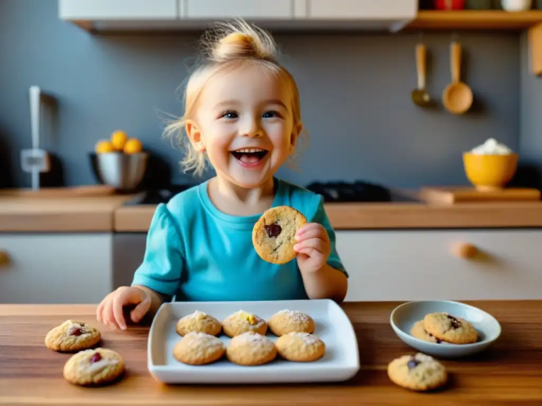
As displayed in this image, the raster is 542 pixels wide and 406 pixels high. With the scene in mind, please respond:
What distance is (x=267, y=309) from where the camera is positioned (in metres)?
0.85

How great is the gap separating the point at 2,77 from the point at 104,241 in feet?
3.52

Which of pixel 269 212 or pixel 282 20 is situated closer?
pixel 269 212

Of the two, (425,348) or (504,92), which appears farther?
(504,92)

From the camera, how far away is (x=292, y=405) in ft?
1.89

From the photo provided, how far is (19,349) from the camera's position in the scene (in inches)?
28.5

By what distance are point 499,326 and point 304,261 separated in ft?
1.02

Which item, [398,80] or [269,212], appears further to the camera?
[398,80]

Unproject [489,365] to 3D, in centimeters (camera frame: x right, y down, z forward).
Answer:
(27, 20, 67)

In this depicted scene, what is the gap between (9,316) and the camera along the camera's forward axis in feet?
2.81

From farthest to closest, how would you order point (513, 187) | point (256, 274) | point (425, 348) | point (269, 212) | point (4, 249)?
point (513, 187), point (4, 249), point (256, 274), point (269, 212), point (425, 348)

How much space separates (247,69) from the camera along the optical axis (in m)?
0.96

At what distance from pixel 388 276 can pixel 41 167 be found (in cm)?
146

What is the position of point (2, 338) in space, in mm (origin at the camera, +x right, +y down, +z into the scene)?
(-375, 189, 764)

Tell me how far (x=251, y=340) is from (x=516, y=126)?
2.13 meters

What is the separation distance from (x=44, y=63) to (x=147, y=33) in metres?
0.46

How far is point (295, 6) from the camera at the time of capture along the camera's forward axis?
1.99m

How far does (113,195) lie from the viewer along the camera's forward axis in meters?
2.16

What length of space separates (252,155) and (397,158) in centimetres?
156

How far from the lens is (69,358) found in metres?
0.69

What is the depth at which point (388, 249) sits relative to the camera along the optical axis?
1825 millimetres

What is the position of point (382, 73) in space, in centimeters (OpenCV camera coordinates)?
(48, -56, 237)

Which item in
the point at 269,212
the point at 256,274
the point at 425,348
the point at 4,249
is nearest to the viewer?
the point at 425,348
